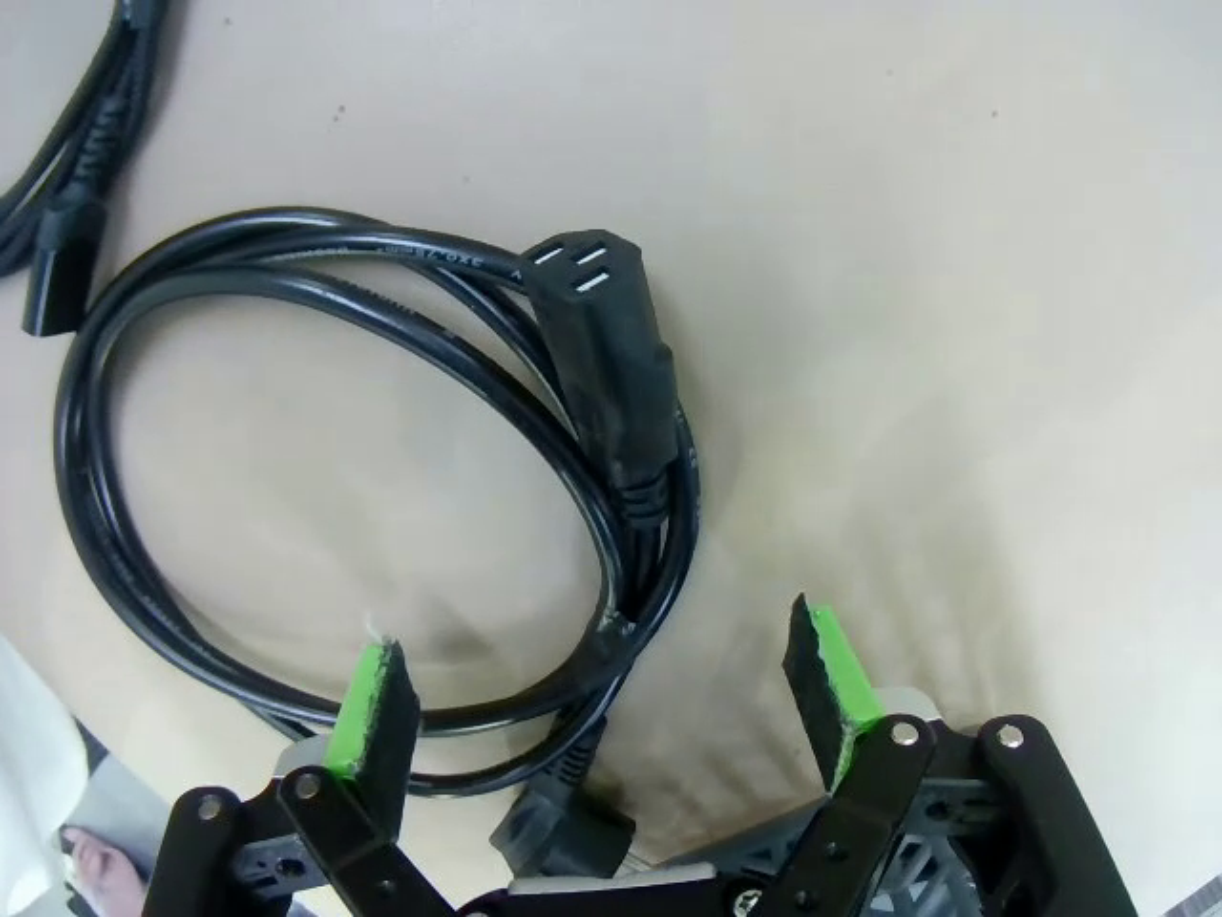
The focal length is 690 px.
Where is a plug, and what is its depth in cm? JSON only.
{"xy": [587, 287], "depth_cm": 10.5}
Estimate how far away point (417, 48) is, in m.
0.116
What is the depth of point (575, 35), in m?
0.116
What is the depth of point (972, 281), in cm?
13.6
